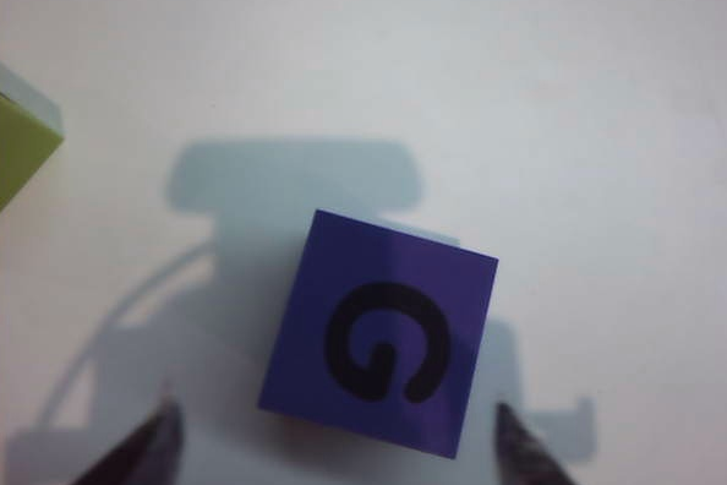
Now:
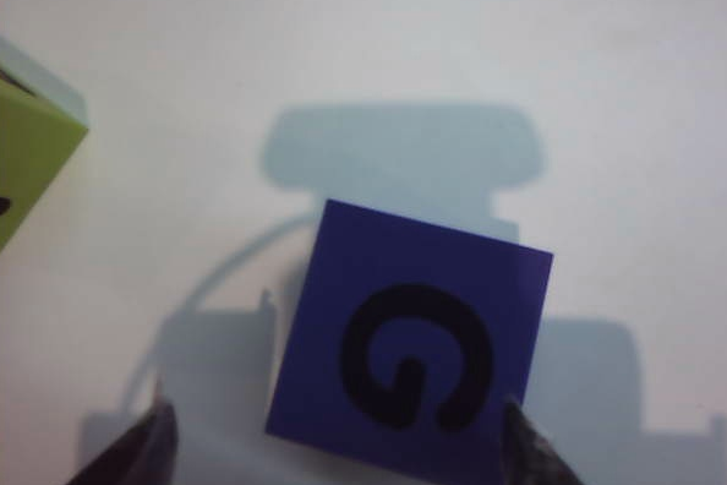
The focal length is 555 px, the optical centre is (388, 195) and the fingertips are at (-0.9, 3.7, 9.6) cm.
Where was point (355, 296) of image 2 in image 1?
[339, 291]
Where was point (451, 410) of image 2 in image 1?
[415, 386]
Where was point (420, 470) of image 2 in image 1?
[390, 436]
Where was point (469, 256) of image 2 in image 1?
[433, 259]
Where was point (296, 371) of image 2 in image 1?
[287, 355]
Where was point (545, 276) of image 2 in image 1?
[491, 277]
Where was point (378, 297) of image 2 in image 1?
[358, 292]
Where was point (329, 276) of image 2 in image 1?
[318, 274]
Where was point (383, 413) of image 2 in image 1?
[361, 389]
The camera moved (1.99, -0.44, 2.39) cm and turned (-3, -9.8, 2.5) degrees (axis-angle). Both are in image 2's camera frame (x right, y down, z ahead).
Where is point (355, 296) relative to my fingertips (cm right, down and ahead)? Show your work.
In image 1: (339, 291)
Lens distortion: small
Without the rotation = (339, 291) rotated by (3, 9.8, -2.5) degrees = (438, 261)
Disparity in x = 438 - 355 = 83 px
Pixels from centre = 438 - 388 = 50 px
Depth = (focal length * move right - pixels from centre * move ahead) / disparity = (555 * 1.99 - 50 * 2.39) / 83 = (1104.45 - 119.5) / 83 = 984.95 / 83 = 11.9 cm
Right of the camera = (x - centre x) * depth / focal length = (355 - 388) * 11.9 / 555 = -0.7 cm
Down from the camera = (y - centre y) * depth / focal length = (296 - 195) * 11.9 / 555 = 2.2 cm
Offset = (right, down, depth) - fingertips = (-0.7, 2.2, 11.9) - (-0.9, 3.7, 9.6) = (0.2, -1.5, 2.3) cm
Between the fingers? no
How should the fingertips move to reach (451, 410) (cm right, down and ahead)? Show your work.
In image 1: (415, 386)
Lens distortion: small
Without the rotation = (415, 386) rotated by (3, 9.8, -2.5) degrees = (518, 355)
Disparity in x = 518 - 451 = 67 px
Pixels from centre = 518 - 388 = 130 px
Depth = (focal length * move right - pixels from centre * move ahead) / disparity = (555 * 1.99 - 130 * 2.39) / 67 = (1104.45 - 310.7) / 67 = 793.75 / 67 = 11.8 cm
Right of the camera = (x - centre x) * depth / focal length = (451 - 388) * 11.8 / 555 = 1.3 cm
Down from the camera = (y - centre y) * depth / focal length = (410 - 195) * 11.8 / 555 = 4.6 cm
Offset = (right, down, depth) - fingertips = (1.3, 4.6, 11.8) - (-0.9, 3.7, 9.6) = (2.2, 0.9, 2.2) cm
Between the fingers? no
